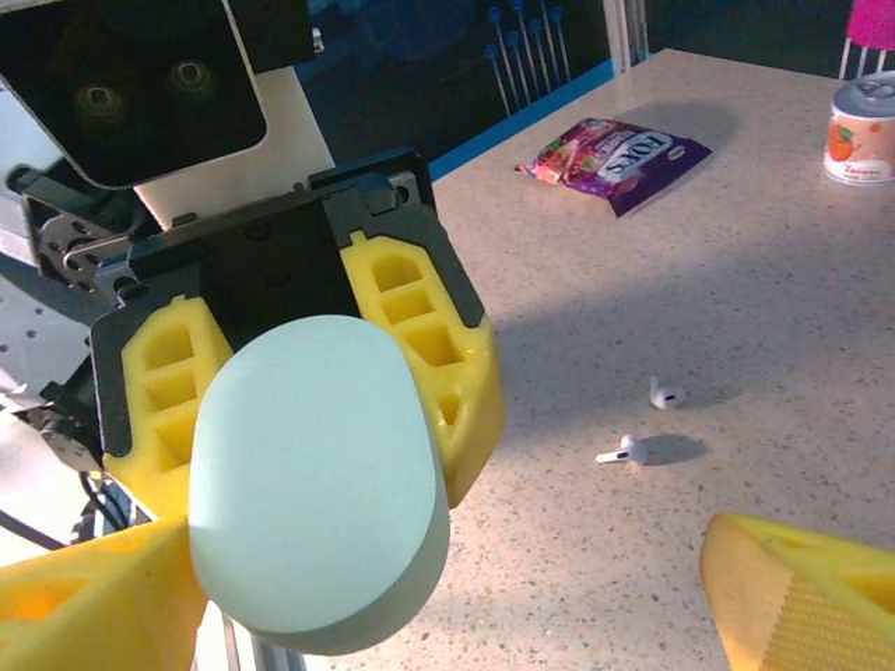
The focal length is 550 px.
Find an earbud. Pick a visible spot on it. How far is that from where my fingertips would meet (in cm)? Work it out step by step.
Where the fingertips would meet: at (457, 544), depth ≈ 9.3 cm
Earbud: at (666, 397), depth ≈ 37.7 cm
Ahead = object depth − fingertip depth = 37.7 − 9.3 = 28.4 cm
Right of the fingertips ≈ 14.8 cm
Down from the fingertips ≈ 0.4 cm
Distance = √(ahead² + right² + down²) = √(28.4² + 14.8² + 0.4²) = 32.0 cm
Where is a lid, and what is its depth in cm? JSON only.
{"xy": [869, 97], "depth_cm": 44.5}
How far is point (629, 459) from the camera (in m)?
0.36
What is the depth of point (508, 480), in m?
0.39
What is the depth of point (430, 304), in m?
0.12
